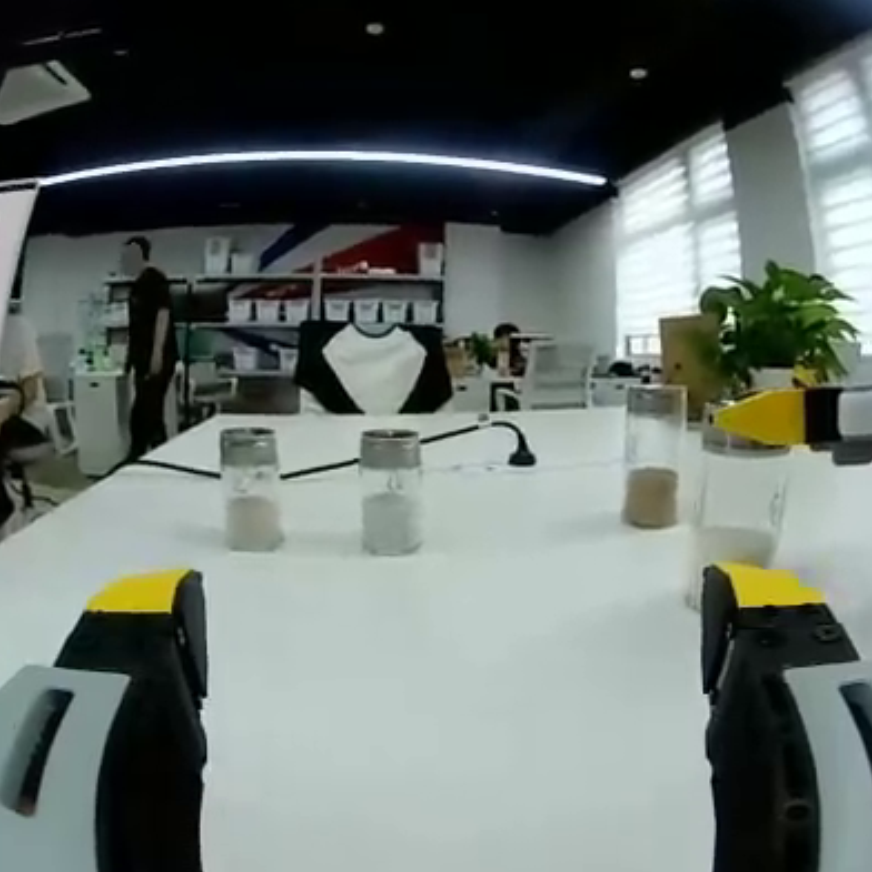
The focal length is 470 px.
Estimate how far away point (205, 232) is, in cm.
462.7
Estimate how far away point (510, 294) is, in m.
5.25
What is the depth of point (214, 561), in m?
0.28
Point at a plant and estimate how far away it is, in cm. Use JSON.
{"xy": [786, 323], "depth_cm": 76.8}
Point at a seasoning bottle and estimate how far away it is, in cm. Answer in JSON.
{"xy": [390, 461], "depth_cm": 31.8}
